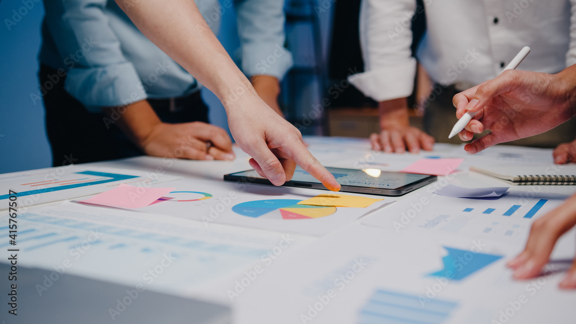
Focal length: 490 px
**Distance, the shirt cuff seen at [105, 86] to the pink sticky note seen at [129, 196]? (Unit: inches) Roughly is fine. Write numbers in words.**
fifteen inches

**Please tell me how long the shirt cuff seen at [105, 86] is. (Unit: inches) Roughly is fine. Write numbers in words.**
five inches

**How long is the black tablet in reality? (Unit: inches) Roughly is fine. Write numbers in words.**
ten inches

